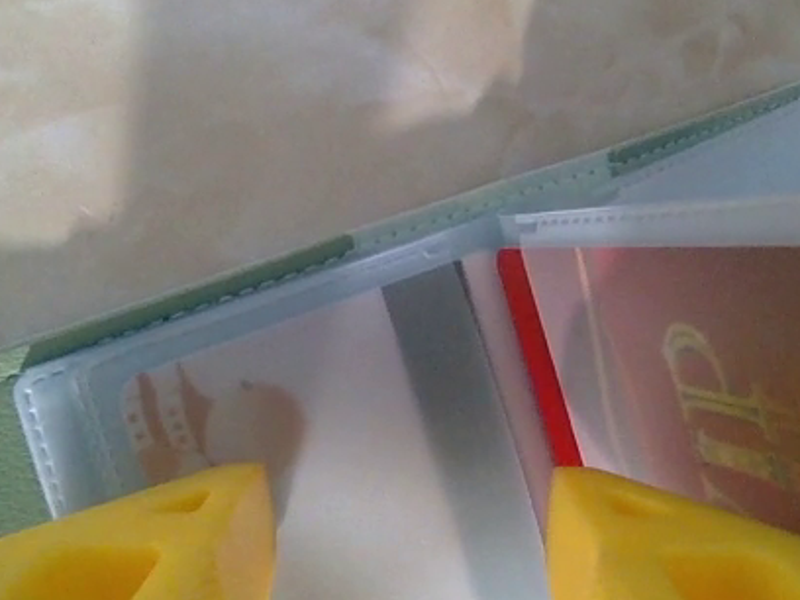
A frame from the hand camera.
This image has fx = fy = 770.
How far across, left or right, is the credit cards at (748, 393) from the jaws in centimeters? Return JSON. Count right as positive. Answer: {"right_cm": 3.2}
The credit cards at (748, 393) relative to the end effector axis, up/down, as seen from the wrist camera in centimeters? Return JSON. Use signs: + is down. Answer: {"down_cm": -2.6}
